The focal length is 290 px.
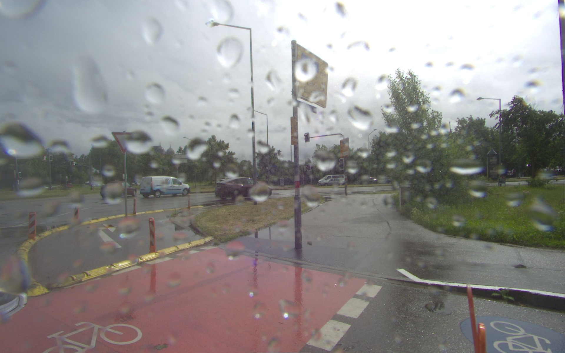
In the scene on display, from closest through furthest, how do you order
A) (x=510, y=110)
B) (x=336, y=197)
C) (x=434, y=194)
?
1. (x=434, y=194)
2. (x=336, y=197)
3. (x=510, y=110)

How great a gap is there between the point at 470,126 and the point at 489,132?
4.37m

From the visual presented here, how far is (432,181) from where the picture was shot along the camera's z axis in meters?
13.0

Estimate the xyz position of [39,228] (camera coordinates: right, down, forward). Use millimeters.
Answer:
(-6518, 1189, 7734)

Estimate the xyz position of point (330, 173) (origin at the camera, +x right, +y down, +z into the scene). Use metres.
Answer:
(10.22, -1.75, 61.34)

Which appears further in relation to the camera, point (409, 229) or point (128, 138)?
point (128, 138)

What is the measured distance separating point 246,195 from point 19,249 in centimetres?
1560

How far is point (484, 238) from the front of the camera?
21.4 ft

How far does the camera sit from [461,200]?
43.4 ft

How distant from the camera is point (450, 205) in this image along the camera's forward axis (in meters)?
11.4

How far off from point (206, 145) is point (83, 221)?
49.2 m

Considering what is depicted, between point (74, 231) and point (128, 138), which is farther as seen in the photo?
point (128, 138)

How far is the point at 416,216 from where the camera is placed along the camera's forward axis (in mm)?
9111

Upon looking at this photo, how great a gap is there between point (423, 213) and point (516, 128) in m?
34.4

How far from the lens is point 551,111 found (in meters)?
33.9

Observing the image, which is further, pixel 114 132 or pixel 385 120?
pixel 385 120

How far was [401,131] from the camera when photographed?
12.3 m

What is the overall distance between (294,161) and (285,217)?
16.9 feet

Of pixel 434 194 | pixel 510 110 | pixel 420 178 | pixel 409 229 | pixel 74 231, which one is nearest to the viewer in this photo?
pixel 409 229

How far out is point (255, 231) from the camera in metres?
8.73

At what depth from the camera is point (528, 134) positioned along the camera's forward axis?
3163 cm

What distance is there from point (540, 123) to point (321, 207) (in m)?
32.6

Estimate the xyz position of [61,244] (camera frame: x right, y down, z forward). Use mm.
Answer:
(-5708, 1566, 7459)
